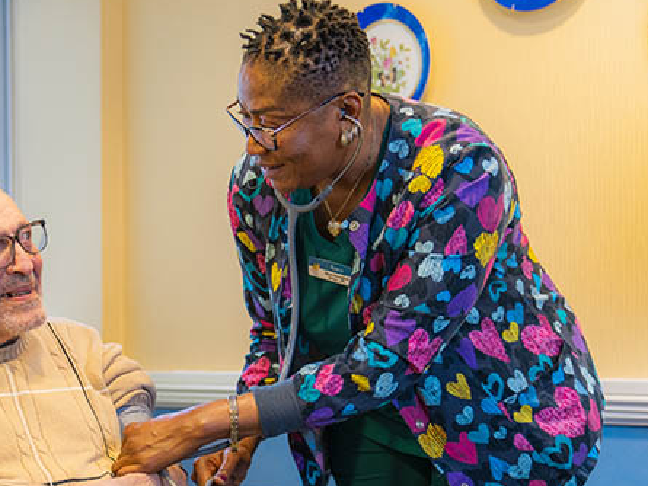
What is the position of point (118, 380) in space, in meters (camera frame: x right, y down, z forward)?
(-0.36, 0.24, 2.03)

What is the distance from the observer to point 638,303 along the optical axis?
2537 millimetres

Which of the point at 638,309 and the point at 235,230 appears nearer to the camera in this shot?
the point at 235,230

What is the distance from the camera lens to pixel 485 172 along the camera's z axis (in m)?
1.57

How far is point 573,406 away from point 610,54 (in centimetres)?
114

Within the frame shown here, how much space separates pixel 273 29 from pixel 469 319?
1.57 feet

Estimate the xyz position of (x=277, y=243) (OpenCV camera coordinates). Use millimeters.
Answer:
(-70, 1, 1764)

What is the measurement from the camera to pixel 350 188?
65.7 inches

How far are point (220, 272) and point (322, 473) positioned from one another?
145 centimetres

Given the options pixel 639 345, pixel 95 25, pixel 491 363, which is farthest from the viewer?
pixel 95 25

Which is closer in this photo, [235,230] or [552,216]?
[235,230]

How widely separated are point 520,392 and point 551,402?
0.05 metres

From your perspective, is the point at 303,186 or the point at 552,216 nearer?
the point at 303,186

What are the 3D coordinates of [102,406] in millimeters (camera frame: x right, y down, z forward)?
(-375, 278, 1955)

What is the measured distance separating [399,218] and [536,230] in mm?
1174

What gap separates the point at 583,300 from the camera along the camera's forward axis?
262 cm

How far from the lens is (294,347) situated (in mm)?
1783

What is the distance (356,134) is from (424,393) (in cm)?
37

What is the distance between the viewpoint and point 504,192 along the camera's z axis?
1.59 m

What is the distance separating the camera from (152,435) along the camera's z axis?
5.50 ft

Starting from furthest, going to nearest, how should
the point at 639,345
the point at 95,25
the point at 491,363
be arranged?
the point at 95,25, the point at 639,345, the point at 491,363

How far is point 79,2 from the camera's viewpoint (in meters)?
3.34

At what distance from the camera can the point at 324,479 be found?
70.7 inches
